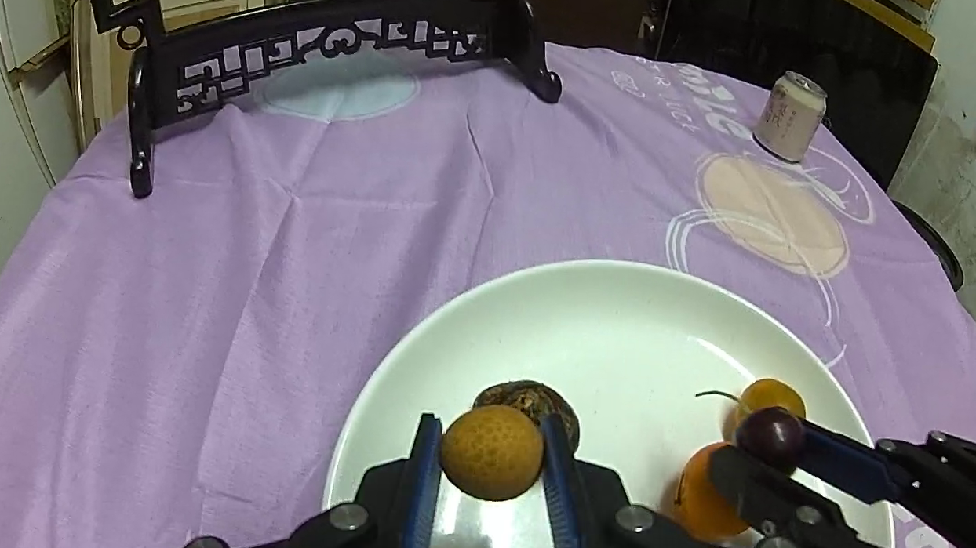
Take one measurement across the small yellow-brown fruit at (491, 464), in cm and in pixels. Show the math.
Physical size ≈ 2.3 cm
Opposite edges: (491, 405), (491, 500)
Size in pixels = 500 − 405 = 95 px
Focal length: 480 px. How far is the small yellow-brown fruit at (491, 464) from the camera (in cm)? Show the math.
Distance from the camera = focal length × physical size ÷ size in pixels = 480 × 2.3 ÷ 95 = 11.6 cm
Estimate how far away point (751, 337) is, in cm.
23.0
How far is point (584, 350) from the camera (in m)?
0.230
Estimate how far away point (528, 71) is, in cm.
43.9
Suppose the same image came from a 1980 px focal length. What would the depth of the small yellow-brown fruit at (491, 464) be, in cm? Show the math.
Distance from the camera = focal length × physical size ÷ size in pixels = 1980 × 2.3 ÷ 95 = 47.9 cm
